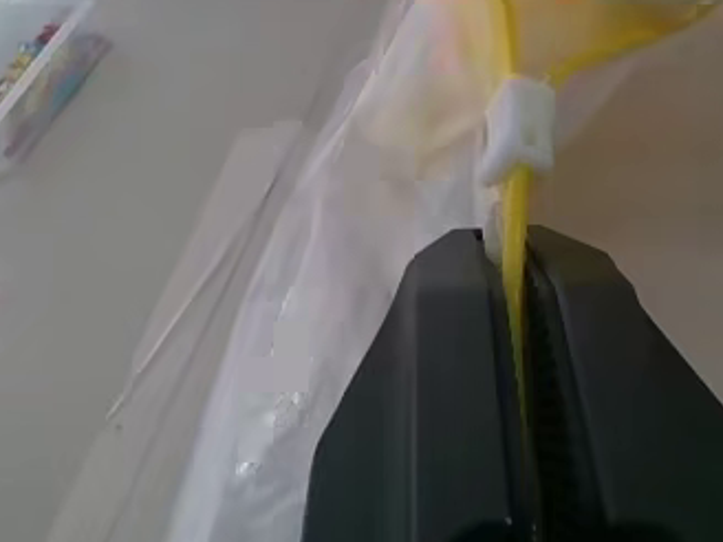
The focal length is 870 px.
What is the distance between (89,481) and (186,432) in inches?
1.48

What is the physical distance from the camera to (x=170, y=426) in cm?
25.6

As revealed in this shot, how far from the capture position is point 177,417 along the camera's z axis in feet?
0.840

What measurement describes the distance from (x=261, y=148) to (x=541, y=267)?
0.233 m

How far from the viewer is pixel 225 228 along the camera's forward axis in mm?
290

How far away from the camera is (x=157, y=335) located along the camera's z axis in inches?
11.11

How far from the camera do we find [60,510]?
0.267 metres

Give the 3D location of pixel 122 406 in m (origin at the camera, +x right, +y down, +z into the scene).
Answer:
(-0.073, 0.041, 0.274)

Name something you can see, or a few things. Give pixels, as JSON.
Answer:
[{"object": "clear plastic bag", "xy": [283, 377]}]

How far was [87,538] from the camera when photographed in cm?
25.3

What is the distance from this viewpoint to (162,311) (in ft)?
0.941

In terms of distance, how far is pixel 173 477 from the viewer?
0.244 metres

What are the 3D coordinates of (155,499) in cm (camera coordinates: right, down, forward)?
(-5.5, 6.1, 24.4)

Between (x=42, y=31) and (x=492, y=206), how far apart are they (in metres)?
0.402

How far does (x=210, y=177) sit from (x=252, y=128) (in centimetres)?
2.3

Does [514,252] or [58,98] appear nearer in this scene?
[514,252]
